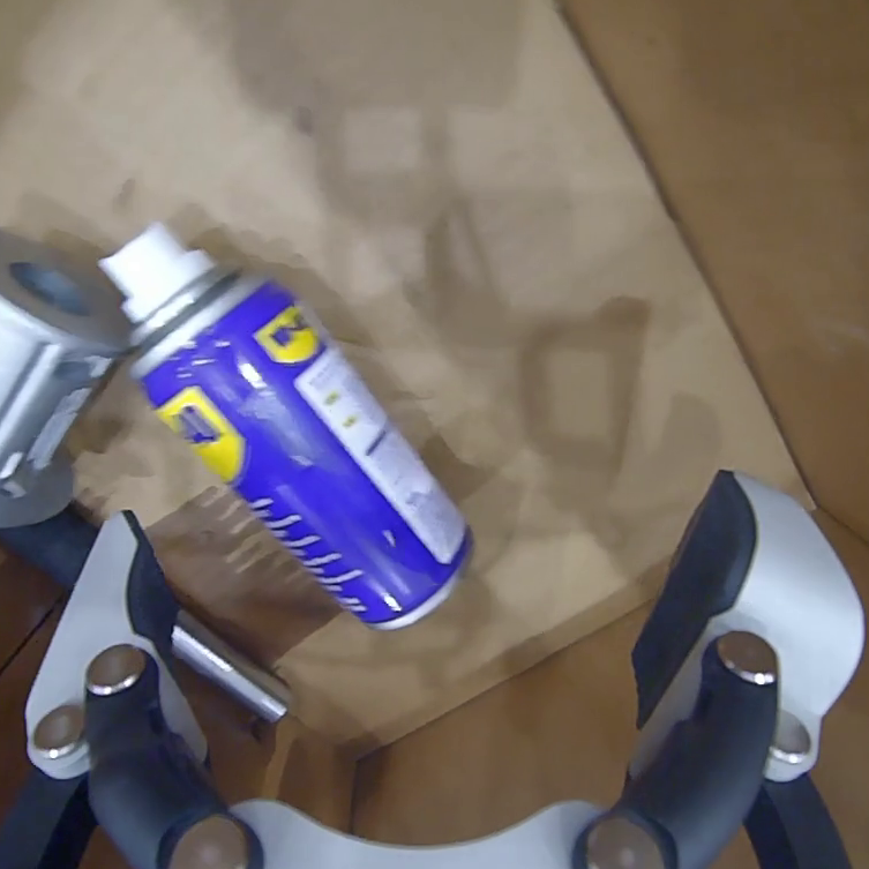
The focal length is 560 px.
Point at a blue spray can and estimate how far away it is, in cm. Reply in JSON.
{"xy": [232, 360], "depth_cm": 12.5}
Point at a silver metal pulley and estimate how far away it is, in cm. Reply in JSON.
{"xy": [22, 330], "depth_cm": 12.0}
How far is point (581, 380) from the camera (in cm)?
17.1
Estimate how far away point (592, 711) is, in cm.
19.6
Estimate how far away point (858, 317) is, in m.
0.099
